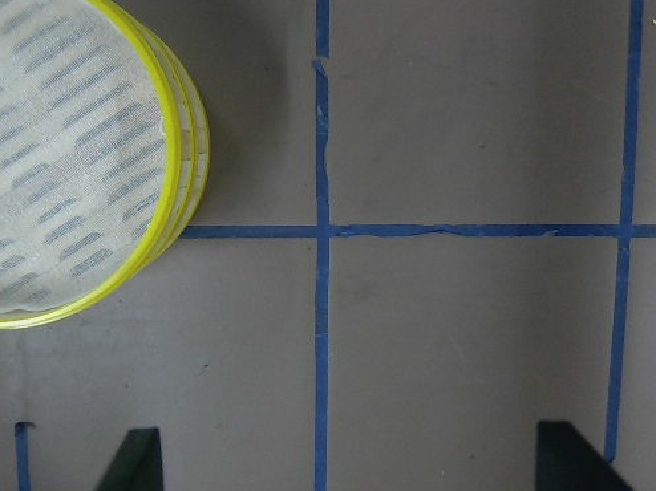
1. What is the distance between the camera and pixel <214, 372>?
Estimated at 0.499 metres.
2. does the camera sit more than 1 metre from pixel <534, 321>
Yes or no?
no
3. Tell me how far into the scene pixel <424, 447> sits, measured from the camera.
It's 0.515 metres away.
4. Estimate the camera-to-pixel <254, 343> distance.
The camera is 0.496 metres from pixel <254, 343>.
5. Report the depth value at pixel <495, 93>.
Close to 0.471 metres.
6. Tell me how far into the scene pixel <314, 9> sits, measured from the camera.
Looks like 0.456 metres.
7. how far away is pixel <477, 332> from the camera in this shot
Estimated at 0.501 metres.
